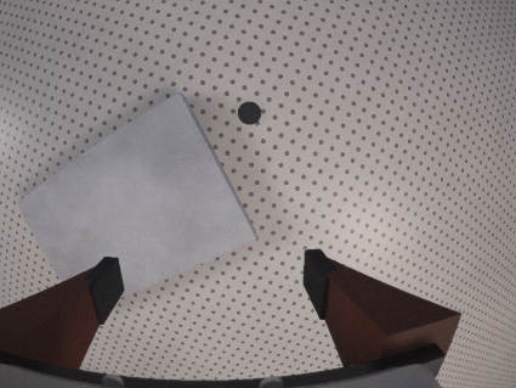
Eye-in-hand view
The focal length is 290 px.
Looking at the image, does the coin at x=249, y=113 sit to the right of the end effector? True or false?
Answer:
True.
Say the move that gets the fingers lined up with the point at x=180, y=122. Give it in metres. Roughly is fine.
Answer:
Needs 0.03 m left and 0.07 m up to point at the point at x=180, y=122.
How much left-right adjustment before the fingers are lined up with the box at x=140, y=202, in metres? Roughly is fine.
Answer:
Roughly 0.06 m left.
Is the point at x=476, y=110 leftward or rightward of the gripper?
Answer:
Right, I think.
Tell me the horizontal and vertical moves to align the end effector with the point at x=453, y=20. Give it in metres. Roughly is fine.
Answer:
0.24 m right and 0.19 m up should do it.
